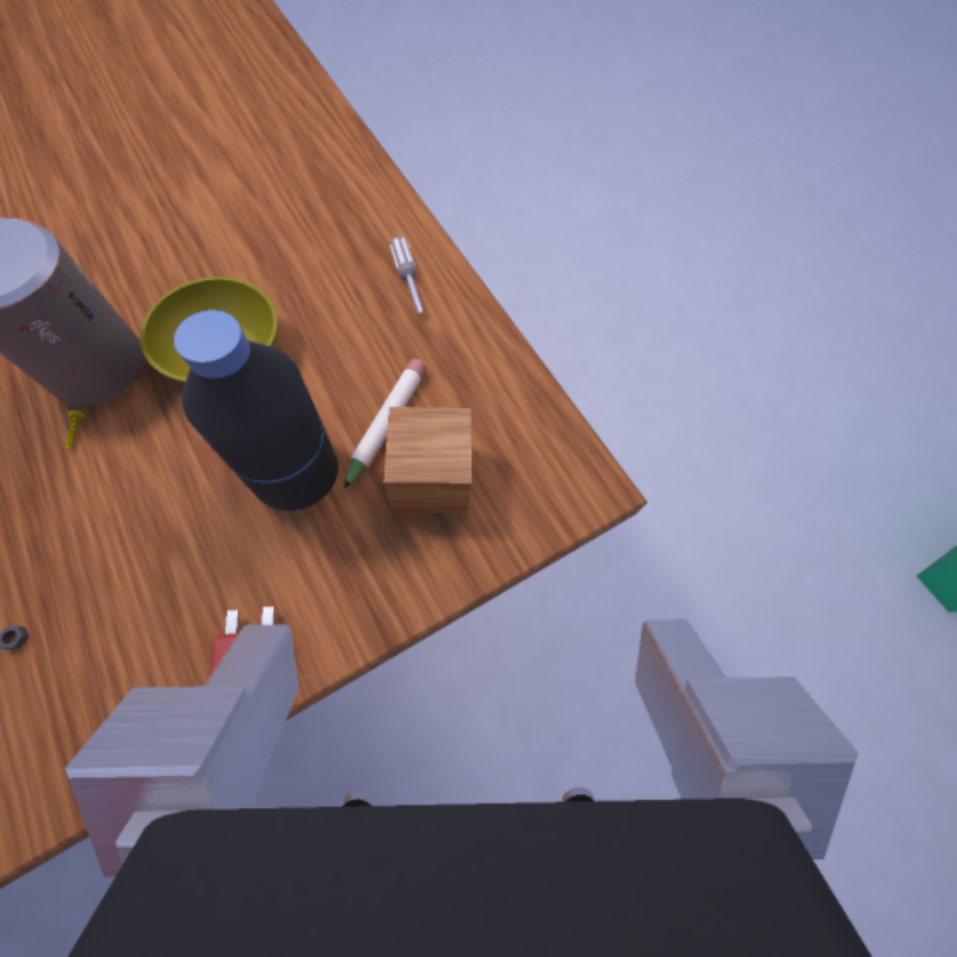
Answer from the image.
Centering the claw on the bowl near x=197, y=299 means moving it 21.4 centimetres left and 7.9 centimetres up.
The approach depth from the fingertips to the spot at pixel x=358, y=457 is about 25.5 centimetres.
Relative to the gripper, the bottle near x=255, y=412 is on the left.
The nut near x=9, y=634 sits 35.7 centimetres from the gripper's fingertips.
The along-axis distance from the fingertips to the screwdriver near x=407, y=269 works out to 37.9 centimetres.
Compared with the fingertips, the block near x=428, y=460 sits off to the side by 2.5 centimetres left.
